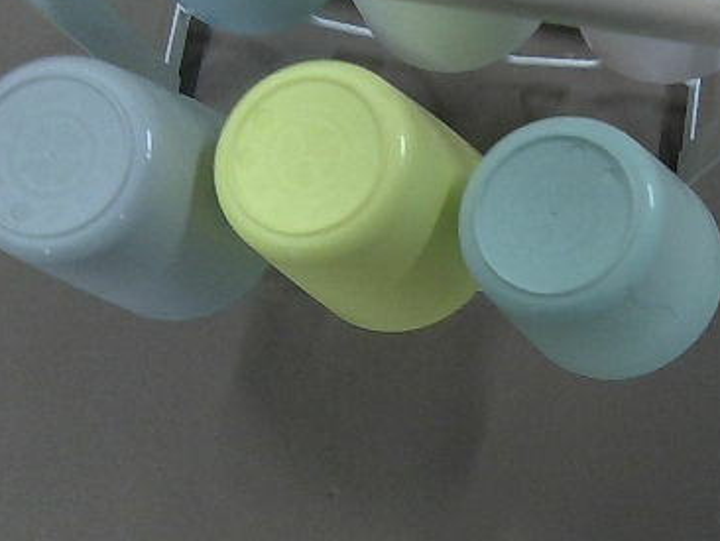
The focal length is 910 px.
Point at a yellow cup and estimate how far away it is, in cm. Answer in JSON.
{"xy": [343, 181], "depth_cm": 23.7}
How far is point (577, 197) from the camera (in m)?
0.238
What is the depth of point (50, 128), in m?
0.241
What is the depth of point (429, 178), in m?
0.250
